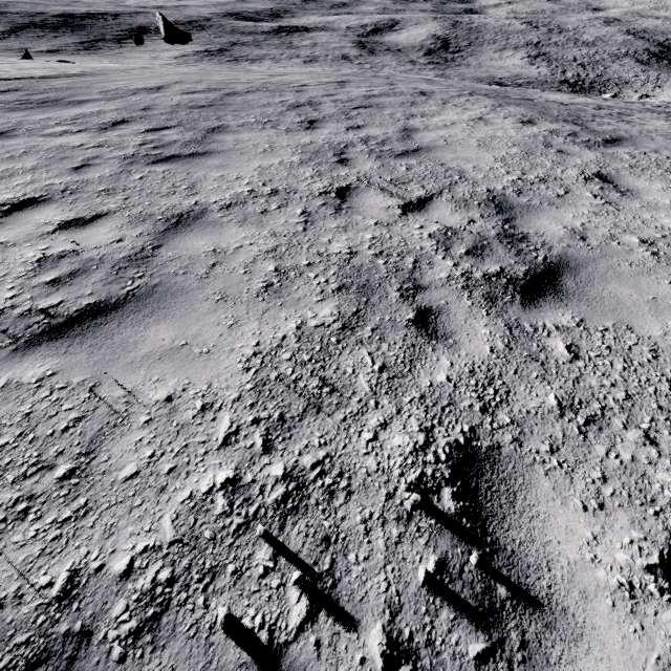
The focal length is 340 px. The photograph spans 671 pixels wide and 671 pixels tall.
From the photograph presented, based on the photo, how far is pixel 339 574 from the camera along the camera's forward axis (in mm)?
1550

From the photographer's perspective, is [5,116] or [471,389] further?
[5,116]

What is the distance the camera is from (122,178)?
494 centimetres

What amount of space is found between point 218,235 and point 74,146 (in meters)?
4.50

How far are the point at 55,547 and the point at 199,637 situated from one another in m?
0.85

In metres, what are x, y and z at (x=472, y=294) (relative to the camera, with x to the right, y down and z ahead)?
(1.27, -0.38, 3.11)

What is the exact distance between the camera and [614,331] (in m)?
2.75

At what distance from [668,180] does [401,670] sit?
7.16 meters

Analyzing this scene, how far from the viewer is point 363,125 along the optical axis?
24.9 ft

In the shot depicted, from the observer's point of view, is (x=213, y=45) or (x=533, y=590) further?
(x=213, y=45)

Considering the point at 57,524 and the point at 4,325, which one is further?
the point at 4,325

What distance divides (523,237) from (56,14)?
4244 inches

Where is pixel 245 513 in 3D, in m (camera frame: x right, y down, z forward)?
(-0.46, 0.92, 1.73)

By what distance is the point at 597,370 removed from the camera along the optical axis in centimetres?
245

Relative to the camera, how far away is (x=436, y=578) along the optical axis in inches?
60.7

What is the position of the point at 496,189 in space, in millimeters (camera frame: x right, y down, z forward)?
(2370, -2154, 4941)

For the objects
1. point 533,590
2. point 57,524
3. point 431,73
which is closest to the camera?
point 533,590

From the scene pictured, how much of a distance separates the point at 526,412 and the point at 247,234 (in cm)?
324

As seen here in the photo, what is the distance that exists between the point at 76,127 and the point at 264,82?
24.7 feet

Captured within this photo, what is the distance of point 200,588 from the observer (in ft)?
4.94

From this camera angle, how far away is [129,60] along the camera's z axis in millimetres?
49719

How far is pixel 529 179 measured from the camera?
5.21m

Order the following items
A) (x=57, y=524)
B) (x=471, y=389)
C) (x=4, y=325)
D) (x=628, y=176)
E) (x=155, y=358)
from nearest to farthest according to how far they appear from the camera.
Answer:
(x=57, y=524) < (x=471, y=389) < (x=155, y=358) < (x=4, y=325) < (x=628, y=176)
